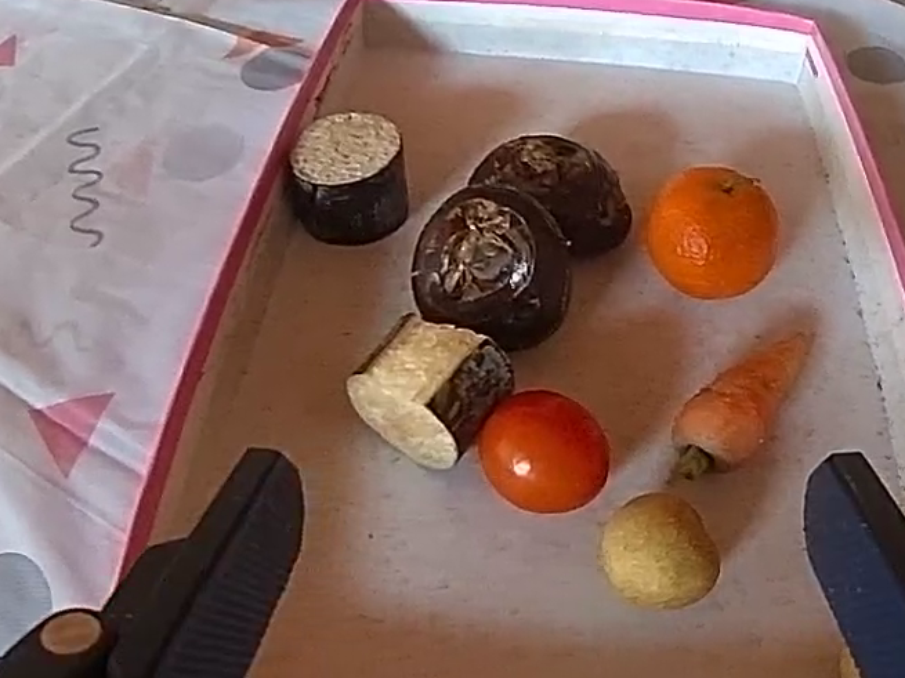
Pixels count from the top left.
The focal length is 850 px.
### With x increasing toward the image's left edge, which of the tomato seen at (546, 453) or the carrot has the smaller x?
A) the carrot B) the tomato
A

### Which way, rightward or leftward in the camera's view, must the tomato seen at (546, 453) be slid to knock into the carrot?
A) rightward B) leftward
A

